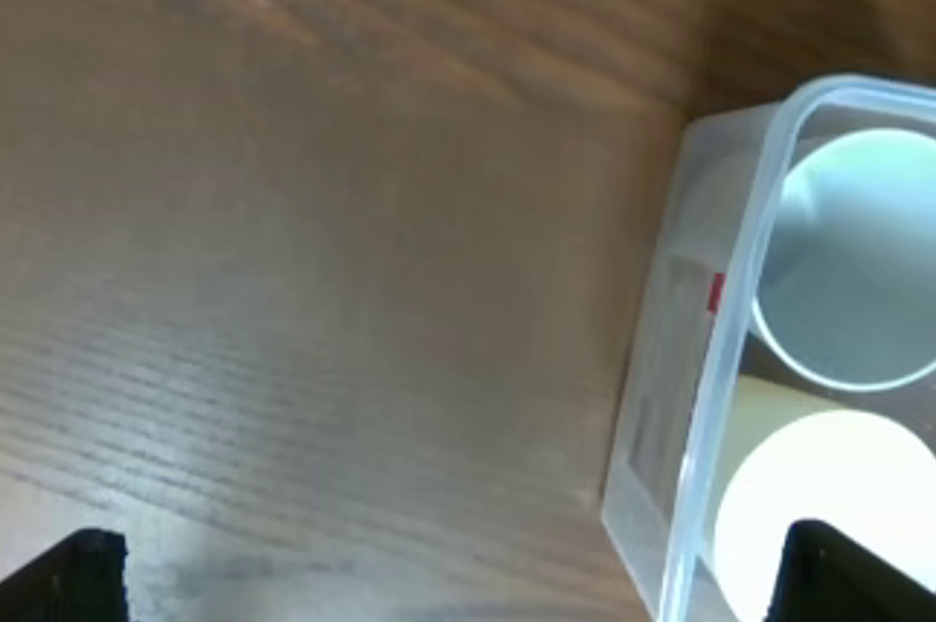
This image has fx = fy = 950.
1. For alignment with the white cup near 821,460, is a left correction of the hand required?
(A) No
(B) Yes
(A) No
2. Along the gripper's pointing direction, would the white cup near 821,460 lie beyond a 10 cm advance?
(A) No
(B) Yes
(B) Yes
